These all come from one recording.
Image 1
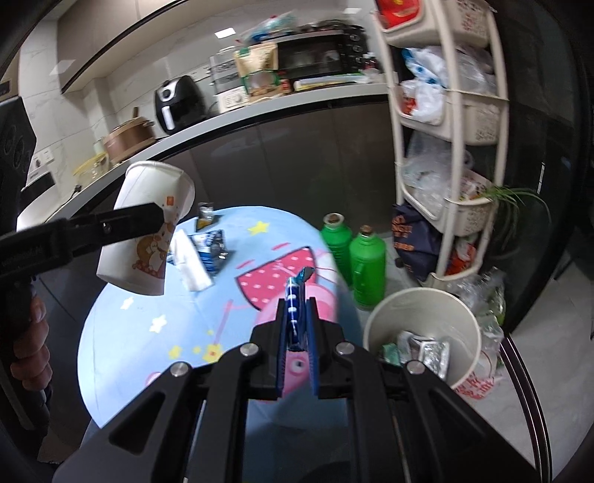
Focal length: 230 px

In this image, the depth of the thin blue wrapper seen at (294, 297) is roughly 0.117 m.
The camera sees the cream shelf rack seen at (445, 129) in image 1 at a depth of 0.418 m.
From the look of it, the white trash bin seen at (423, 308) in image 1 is 0.376 m from the camera.
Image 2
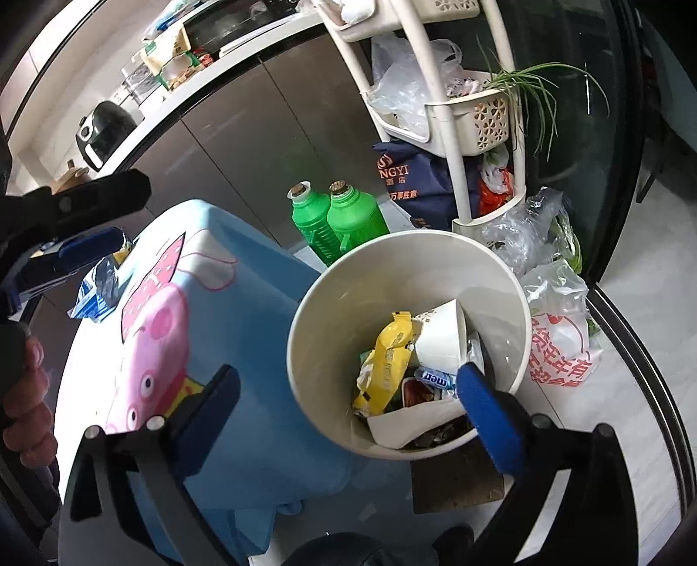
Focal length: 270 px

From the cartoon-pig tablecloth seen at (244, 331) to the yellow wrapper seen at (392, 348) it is 0.156 m.
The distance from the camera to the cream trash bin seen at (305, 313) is 0.248 m.
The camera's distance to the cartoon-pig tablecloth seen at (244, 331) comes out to 0.216 m.
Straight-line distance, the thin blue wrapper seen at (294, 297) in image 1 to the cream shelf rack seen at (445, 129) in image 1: 0.566 m.
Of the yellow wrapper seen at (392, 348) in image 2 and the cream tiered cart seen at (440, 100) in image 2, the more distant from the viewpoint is the cream tiered cart.
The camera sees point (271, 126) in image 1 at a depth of 0.816 m.
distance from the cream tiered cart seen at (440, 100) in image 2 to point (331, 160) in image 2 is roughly 0.585 m
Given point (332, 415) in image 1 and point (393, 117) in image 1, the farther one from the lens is point (393, 117) in image 1.
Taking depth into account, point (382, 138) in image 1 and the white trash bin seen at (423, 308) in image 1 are 0.779 m apart.
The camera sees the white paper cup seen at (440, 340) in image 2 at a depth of 0.273 m.
